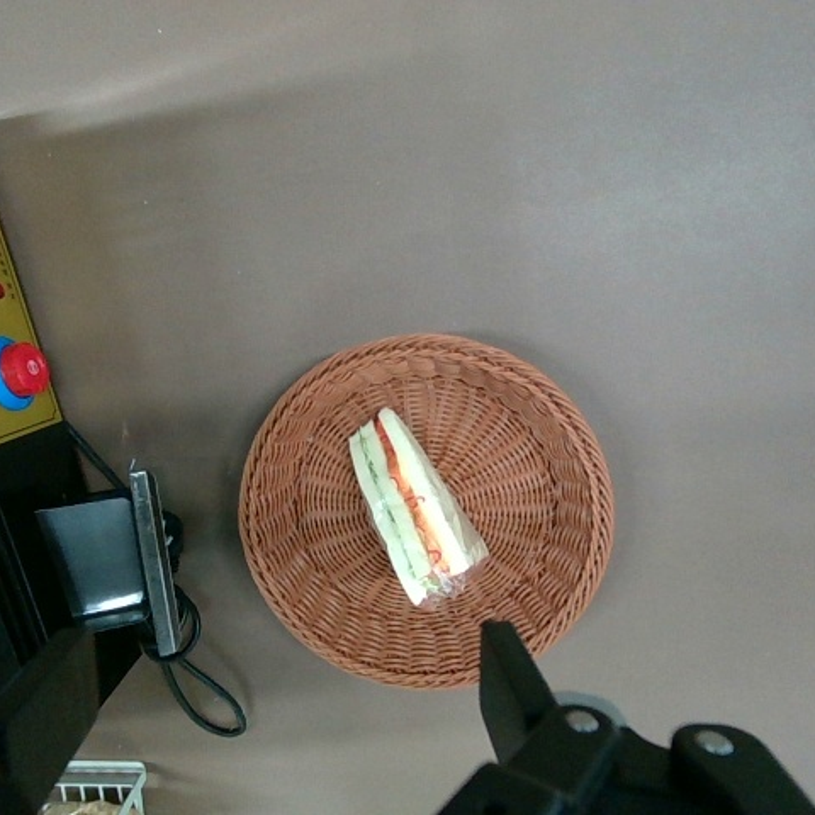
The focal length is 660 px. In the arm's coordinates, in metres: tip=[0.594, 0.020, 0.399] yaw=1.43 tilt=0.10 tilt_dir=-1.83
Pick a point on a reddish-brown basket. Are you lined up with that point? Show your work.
Reddish-brown basket: at (506, 440)
Spot straight below the gripper: (407, 407)
Gap right in the picture ≈ 0.083 m
Gap up in the picture ≈ -0.028 m
Picture right, in the arm's axes = (cos(yaw), sin(yaw)) = (cos(1.43), sin(1.43)) = (0.140, 0.990)
Picture up, in the arm's axes = (-sin(yaw), cos(yaw)) = (-0.990, 0.140)
Move = gap right × picture right + gap up × picture up = 0.083 × (0.140, 0.990) + (-0.028) × (-0.990, 0.140) = (0.039, 0.078) m
New position = tip + move = (0.594, 0.020) + (0.039, 0.078) = (0.633, 0.098) m
Length of the move = √(0.039² + 0.078²) = 0.087 m
Lined up (within 0.02 m)? 0.087 ≥ 0.02, so no
